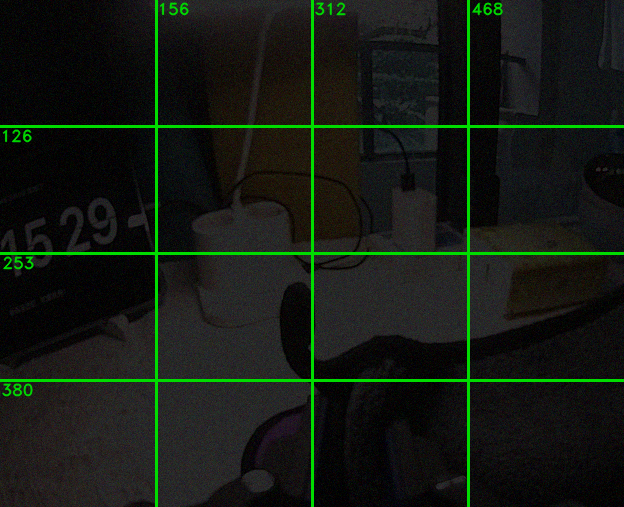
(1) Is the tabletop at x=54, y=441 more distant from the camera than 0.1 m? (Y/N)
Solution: Y
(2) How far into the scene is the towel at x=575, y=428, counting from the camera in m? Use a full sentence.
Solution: The depth at the towel at x=575, y=428 is 0.117 m.
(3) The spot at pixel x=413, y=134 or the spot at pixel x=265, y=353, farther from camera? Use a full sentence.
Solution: Of the spot at pixel x=413, y=134 and the spot at pixel x=265, y=353, the one with the larger depth is the spot at pixel x=413, y=134.
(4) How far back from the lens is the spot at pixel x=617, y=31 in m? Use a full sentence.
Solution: Measured from the camera, the spot at pixel x=617, y=31 is 1.188 m away.
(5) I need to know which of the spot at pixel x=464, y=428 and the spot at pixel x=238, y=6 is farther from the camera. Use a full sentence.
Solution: Of the spot at pixel x=464, y=428 and the spot at pixel x=238, y=6, the one sitting further away is the spot at pixel x=238, y=6.
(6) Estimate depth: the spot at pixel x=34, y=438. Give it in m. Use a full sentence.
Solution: The spot at pixel x=34, y=438 appears at a camera distance of 0.205 m.
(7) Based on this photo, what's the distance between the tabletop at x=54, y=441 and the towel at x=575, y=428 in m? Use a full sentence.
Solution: Taking depth into account, the tabletop at x=54, y=441 and the towel at x=575, y=428 are 0.305 m apart.
